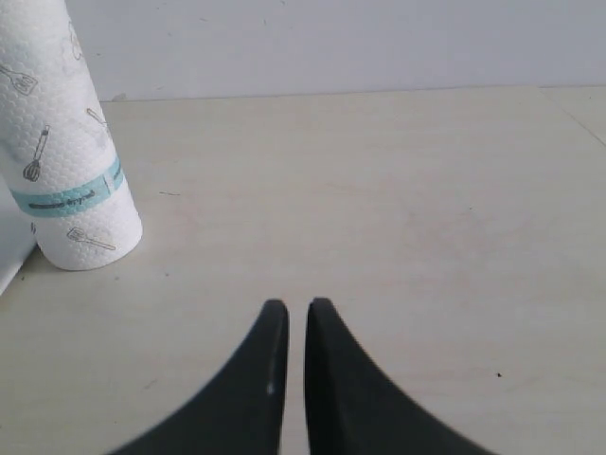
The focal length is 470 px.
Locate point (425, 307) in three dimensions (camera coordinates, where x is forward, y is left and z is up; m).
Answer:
(0.337, -0.089, -0.072)

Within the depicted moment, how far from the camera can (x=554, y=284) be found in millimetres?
351

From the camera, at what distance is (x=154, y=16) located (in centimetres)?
60.6

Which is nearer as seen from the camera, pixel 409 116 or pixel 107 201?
pixel 107 201

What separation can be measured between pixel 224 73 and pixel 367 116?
0.688 ft

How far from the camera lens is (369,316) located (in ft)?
1.092

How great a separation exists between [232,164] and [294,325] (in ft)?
0.788

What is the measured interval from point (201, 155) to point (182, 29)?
195mm

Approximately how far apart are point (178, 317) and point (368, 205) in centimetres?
20.2

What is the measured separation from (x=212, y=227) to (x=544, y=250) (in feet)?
0.925

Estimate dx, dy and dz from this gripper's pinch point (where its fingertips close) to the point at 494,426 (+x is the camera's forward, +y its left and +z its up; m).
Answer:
(0.145, -0.109, -0.091)

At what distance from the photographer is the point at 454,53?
63.5 centimetres

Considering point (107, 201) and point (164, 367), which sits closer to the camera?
point (164, 367)

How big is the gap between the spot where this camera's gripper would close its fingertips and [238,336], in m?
0.214

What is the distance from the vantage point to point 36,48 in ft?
0.943

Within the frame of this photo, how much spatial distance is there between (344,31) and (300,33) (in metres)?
0.057

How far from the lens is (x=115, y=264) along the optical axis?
1.271 feet

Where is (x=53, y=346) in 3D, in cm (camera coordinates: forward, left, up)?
(32.3, 17.0, -9.5)

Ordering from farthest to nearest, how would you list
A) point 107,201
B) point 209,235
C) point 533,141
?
point 533,141 → point 209,235 → point 107,201

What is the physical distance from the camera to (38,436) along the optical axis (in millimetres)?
270

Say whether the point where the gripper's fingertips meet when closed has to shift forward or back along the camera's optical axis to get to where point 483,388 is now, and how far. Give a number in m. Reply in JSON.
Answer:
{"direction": "forward", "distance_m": 0.165}

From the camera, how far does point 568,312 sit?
330mm

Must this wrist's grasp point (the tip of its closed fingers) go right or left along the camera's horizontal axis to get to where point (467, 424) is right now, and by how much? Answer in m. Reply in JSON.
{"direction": "right", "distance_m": 0.095}

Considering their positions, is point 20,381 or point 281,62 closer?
point 20,381

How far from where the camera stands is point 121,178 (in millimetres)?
378

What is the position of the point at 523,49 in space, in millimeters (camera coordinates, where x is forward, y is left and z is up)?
(632, -297, 212)

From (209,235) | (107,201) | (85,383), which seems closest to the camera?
(85,383)
